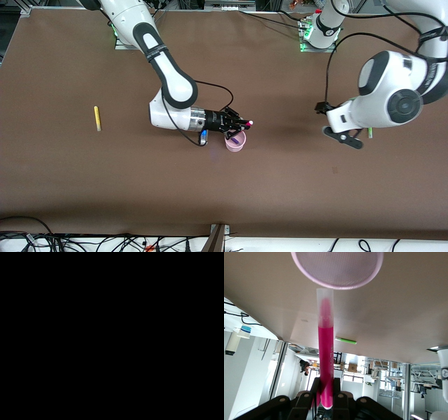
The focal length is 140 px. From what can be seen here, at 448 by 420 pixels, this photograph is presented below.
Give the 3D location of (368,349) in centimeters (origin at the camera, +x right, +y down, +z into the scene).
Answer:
(21.5, 9.2, 93.8)

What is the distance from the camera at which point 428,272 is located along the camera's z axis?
0.240 meters

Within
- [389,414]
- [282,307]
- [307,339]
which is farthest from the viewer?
[307,339]

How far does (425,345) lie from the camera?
2.056 feet

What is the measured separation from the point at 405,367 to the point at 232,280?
1509mm

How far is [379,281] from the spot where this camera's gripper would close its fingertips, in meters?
0.237

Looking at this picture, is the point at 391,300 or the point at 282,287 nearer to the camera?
the point at 391,300

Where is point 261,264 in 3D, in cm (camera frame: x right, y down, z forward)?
(-16.8, -16.1, 30.0)

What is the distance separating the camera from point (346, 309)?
432 mm

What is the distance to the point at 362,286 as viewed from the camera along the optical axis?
12.22 inches

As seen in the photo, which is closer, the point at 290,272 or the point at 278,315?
the point at 290,272

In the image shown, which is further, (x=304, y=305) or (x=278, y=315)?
(x=278, y=315)

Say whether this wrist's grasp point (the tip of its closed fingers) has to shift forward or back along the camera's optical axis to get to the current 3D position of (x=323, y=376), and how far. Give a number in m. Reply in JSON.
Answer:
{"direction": "back", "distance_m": 0.024}

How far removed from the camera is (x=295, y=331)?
31.83 inches

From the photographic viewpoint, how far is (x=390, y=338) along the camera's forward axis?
0.629 metres

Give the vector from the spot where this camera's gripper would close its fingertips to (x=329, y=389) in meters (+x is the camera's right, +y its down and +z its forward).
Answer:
(0.003, -0.004, -0.022)

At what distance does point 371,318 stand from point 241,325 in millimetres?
906

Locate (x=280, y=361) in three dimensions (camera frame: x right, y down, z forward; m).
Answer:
(-0.599, 0.269, 1.442)

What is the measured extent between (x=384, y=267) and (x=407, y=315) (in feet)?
0.666

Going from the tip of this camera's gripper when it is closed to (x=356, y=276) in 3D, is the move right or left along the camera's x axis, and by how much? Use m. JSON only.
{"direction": "right", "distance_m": 0.042}

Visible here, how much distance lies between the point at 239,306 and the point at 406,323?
0.674 meters

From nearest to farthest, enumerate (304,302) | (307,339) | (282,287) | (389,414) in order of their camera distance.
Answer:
(389,414)
(282,287)
(304,302)
(307,339)

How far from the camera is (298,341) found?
3.556 ft

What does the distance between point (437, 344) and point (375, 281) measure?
0.499 metres

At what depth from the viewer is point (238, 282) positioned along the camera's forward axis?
391 millimetres

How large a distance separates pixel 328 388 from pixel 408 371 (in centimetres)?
147.4

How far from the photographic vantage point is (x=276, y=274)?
1.067 ft
